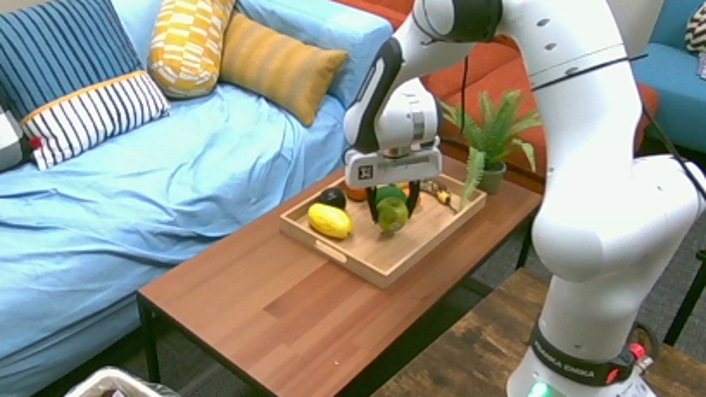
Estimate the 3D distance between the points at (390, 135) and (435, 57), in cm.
19.3
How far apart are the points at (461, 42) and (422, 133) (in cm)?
23.6
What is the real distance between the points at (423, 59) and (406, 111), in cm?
16.5
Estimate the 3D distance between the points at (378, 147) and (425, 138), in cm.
9.4
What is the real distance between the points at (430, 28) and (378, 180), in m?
0.433
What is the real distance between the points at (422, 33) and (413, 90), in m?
0.209
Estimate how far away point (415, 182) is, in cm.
142.8
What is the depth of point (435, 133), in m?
1.243
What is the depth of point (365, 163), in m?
1.380
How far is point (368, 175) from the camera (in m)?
1.396
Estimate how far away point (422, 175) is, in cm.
141.3
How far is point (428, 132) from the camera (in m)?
1.234
